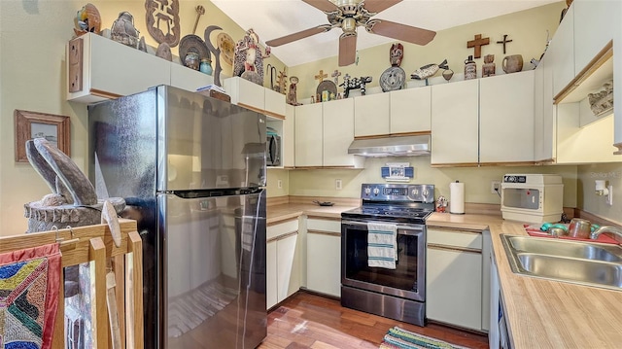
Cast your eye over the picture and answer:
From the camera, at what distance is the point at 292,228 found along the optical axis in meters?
2.67

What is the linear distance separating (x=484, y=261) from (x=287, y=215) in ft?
5.25

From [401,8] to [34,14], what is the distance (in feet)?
8.52

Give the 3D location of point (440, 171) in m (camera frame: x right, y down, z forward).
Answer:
(1.28, -0.03, 2.79)

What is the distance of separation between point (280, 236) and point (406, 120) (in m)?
1.59

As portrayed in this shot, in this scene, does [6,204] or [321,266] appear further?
[321,266]

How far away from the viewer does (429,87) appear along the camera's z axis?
255cm

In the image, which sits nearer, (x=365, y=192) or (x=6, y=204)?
(x=6, y=204)

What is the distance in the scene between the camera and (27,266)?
752 mm

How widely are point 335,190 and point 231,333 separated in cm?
196

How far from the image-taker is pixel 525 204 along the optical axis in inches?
84.2

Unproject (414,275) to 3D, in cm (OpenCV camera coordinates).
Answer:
(86, 84, 235)

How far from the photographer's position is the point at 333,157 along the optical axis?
9.98 ft

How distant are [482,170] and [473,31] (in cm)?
131

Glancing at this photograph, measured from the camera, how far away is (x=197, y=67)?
2.26 m

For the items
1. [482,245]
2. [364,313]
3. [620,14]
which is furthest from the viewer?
[364,313]

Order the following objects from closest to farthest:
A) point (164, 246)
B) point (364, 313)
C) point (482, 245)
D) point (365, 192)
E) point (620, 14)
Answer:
point (620, 14) < point (164, 246) < point (482, 245) < point (364, 313) < point (365, 192)

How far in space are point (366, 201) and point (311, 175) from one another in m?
0.78

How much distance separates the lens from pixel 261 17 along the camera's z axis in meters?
2.81

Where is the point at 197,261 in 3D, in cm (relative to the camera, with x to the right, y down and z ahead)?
(-61, 47, 152)

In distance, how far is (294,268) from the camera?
108 inches

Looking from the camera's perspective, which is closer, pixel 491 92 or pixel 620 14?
pixel 620 14

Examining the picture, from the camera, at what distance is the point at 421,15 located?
2604 mm
